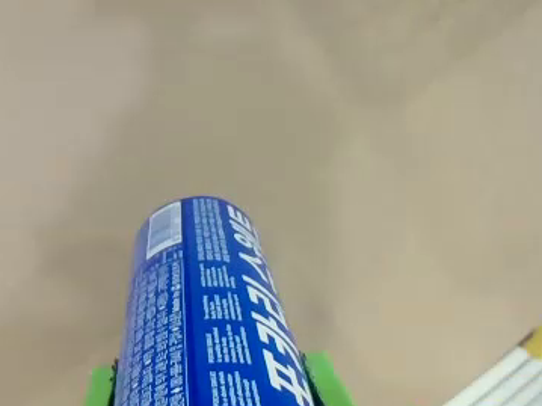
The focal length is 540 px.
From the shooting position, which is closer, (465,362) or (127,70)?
(127,70)

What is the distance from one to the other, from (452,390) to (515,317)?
0.202 feet

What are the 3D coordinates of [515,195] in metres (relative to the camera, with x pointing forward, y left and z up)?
(0.303, -0.146, 0.006)

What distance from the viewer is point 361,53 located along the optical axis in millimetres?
264

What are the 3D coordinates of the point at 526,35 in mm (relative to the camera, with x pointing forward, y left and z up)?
(284, -149, 97)

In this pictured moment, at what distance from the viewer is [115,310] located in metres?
0.262

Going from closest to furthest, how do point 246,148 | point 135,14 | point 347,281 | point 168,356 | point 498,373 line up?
point 168,356 → point 135,14 → point 246,148 → point 347,281 → point 498,373

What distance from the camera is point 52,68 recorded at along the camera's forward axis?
23.2cm

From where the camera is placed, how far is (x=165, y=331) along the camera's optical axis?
0.127 metres

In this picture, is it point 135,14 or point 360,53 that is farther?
point 360,53

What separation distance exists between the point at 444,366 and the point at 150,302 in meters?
0.239

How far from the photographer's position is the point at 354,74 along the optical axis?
266 mm

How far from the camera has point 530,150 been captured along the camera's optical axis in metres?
0.300

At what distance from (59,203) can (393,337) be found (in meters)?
0.197

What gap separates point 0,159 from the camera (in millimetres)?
234

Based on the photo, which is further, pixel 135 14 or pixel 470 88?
pixel 470 88

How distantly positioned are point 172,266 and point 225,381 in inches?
2.03

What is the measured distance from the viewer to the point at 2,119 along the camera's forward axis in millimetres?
231

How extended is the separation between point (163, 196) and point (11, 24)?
0.361 feet

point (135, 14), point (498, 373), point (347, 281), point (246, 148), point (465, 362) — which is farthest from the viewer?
point (498, 373)

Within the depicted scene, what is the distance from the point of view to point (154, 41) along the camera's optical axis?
0.241 meters

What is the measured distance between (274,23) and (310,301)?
143 mm

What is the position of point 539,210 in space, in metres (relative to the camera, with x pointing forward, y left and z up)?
(0.310, -0.166, -0.003)
